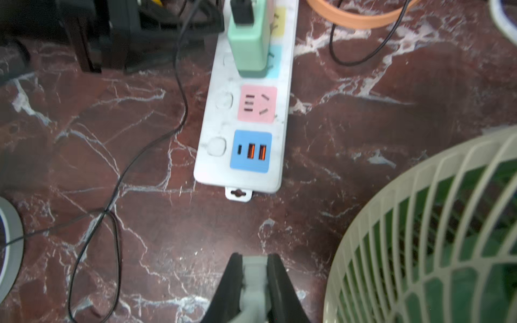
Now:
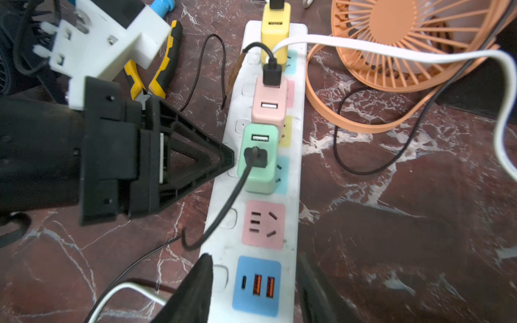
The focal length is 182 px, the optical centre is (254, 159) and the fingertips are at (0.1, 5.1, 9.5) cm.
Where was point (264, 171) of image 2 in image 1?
[251, 32]
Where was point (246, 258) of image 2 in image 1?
[241, 131]
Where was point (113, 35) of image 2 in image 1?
out of view
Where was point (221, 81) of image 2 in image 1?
out of view
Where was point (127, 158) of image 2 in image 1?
out of view
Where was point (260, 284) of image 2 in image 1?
[253, 150]
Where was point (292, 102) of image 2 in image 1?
out of view
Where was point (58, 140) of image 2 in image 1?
out of view
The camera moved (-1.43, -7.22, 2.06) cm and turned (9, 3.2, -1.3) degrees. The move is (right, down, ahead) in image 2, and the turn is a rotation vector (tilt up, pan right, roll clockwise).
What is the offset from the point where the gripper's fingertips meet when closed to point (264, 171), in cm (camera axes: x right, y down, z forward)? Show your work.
Match in image 1: (251, 32)
Lens distortion: small, but non-square pixels can throw off triangulation
Depth: about 12.1 cm
Right of the camera = (x - centre x) * depth / focal length = (264 - 254) * 12.1 / 182 = 0.7 cm
Down from the camera = (y - centre y) * depth / focal length = (171 - 159) * 12.1 / 182 = 0.8 cm
Offset = (right, down, depth) - fingertips = (0.7, 0.8, 12.1) - (0.1, 5.1, 9.5) = (0.6, -4.3, 2.6) cm
Between the fingers? no
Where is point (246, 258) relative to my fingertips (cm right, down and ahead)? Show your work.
Match in image 1: (241, 131)
Lens distortion: small, but non-square pixels can throw off triangulation
Depth: about 14.5 cm
Right of the camera: about -0.6 cm
Down from the camera: about 7.4 cm
Offset = (right, down, depth) - fingertips = (-0.6, 7.4, 14.5) - (0.1, 5.1, 9.5) = (-0.7, 2.3, 5.0) cm
Between the fingers? no
